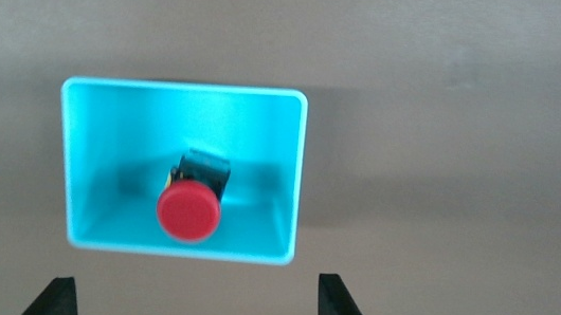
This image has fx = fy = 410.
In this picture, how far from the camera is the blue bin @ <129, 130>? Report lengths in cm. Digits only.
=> 31.7
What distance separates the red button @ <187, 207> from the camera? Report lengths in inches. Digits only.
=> 9.5
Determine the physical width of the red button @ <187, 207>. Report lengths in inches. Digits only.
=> 1.5
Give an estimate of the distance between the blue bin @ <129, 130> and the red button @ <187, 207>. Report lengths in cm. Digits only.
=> 10.3
